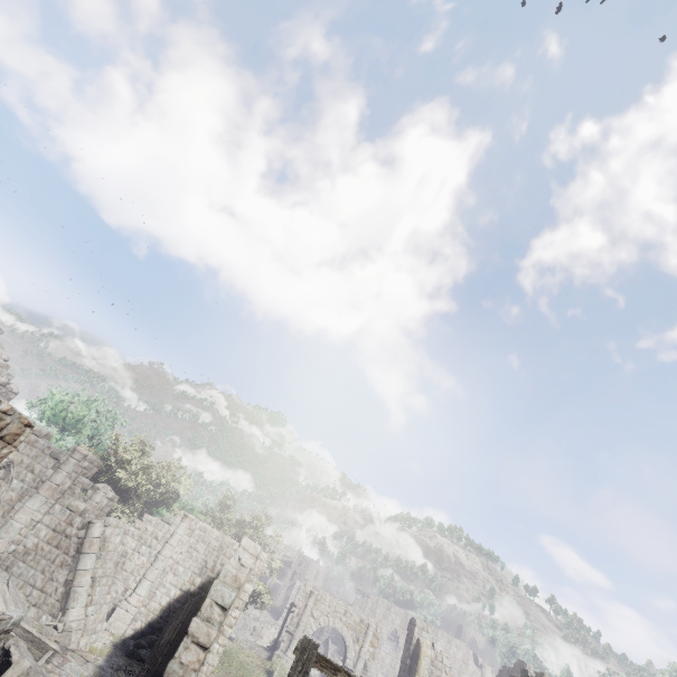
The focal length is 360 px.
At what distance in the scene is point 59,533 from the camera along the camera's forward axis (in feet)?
53.3

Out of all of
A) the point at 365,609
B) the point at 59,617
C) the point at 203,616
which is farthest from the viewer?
the point at 365,609

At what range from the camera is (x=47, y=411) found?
2987cm

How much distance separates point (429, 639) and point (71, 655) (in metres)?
21.2

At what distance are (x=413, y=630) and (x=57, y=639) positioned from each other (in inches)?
824

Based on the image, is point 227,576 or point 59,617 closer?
point 227,576

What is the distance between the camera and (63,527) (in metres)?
16.4

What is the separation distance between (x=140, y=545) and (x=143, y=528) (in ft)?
2.83

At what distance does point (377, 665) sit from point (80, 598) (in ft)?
188

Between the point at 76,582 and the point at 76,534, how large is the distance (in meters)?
2.08

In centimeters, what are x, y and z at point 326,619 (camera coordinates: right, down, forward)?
(-115, 2480, 3163)

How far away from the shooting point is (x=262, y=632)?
4916 cm

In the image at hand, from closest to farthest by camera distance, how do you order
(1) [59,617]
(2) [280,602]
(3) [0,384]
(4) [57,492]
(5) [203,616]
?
(5) [203,616] < (1) [59,617] < (4) [57,492] < (3) [0,384] < (2) [280,602]

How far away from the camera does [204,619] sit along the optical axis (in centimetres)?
1005

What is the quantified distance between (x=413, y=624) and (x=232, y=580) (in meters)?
20.5

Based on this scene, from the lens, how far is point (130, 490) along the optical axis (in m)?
26.2

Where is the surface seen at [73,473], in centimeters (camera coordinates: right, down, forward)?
(-1304, 667, 1737)

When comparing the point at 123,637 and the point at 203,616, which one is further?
the point at 123,637

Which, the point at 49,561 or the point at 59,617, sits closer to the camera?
the point at 59,617

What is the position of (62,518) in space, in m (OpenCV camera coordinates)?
(-12.94, 8.44, 16.54)

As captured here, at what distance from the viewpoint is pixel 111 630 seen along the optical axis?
17.9 metres

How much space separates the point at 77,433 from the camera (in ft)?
107

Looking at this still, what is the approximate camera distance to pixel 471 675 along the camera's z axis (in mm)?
54120
